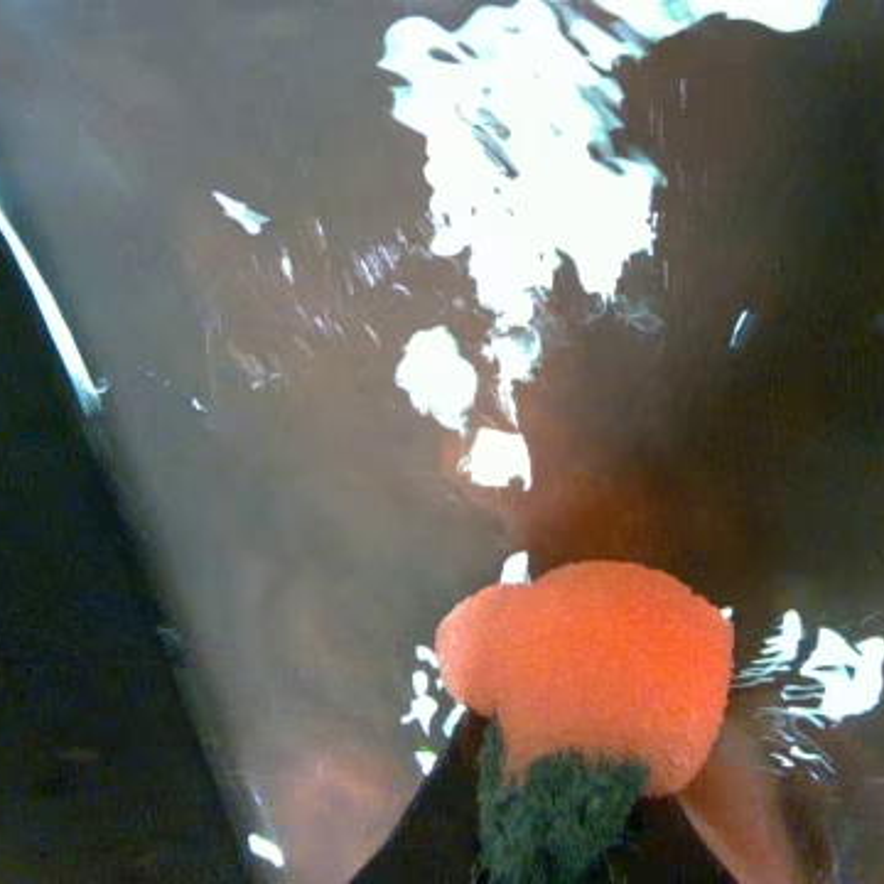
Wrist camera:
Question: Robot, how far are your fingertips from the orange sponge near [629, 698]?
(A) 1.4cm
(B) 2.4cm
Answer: (B)

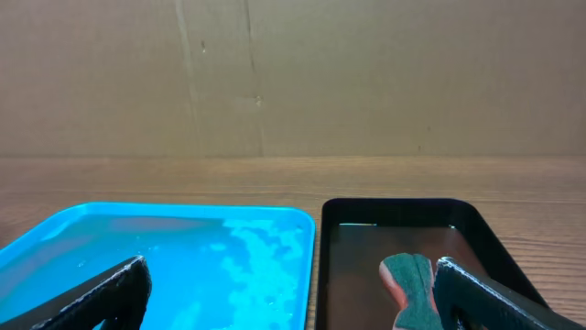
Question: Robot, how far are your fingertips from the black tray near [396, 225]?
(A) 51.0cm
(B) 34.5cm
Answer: (B)

